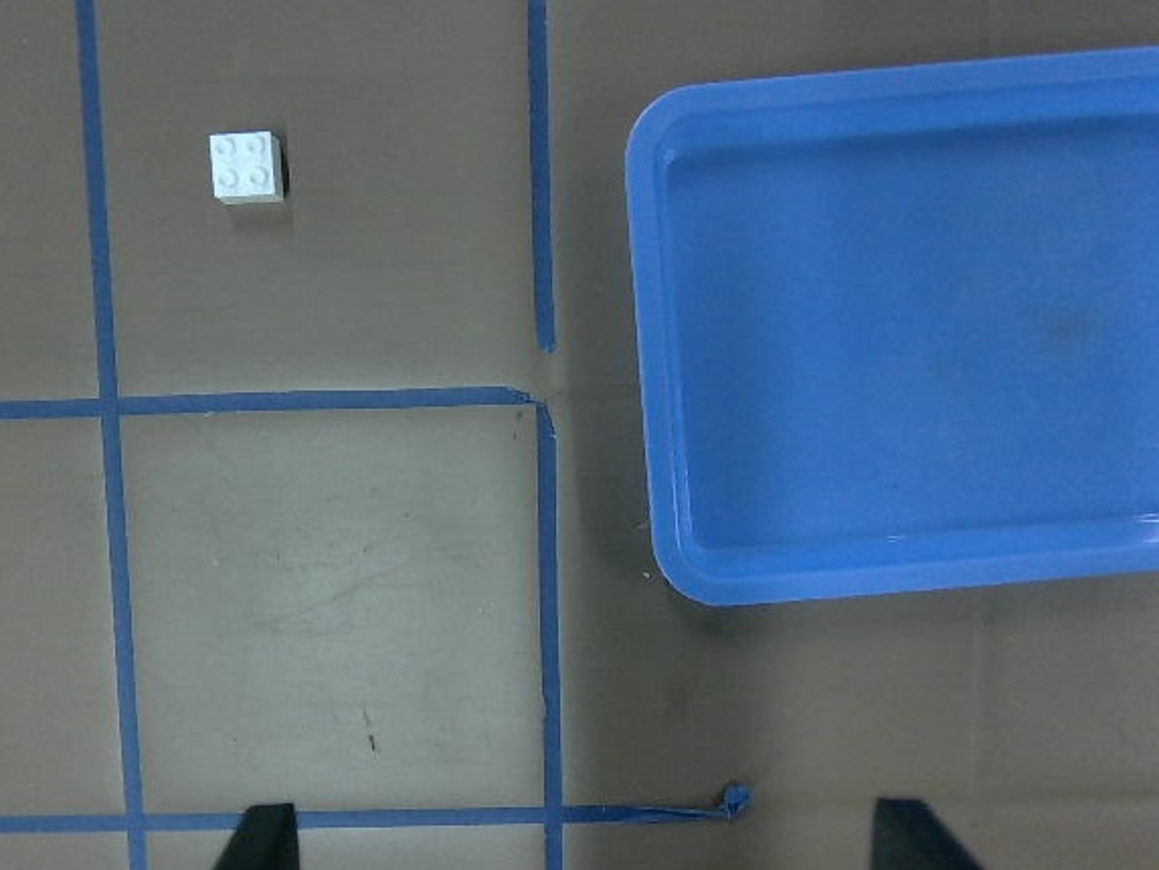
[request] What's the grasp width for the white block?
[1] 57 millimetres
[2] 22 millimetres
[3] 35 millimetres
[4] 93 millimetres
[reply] [3] 35 millimetres
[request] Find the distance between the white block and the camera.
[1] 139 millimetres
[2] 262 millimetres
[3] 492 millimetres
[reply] [3] 492 millimetres
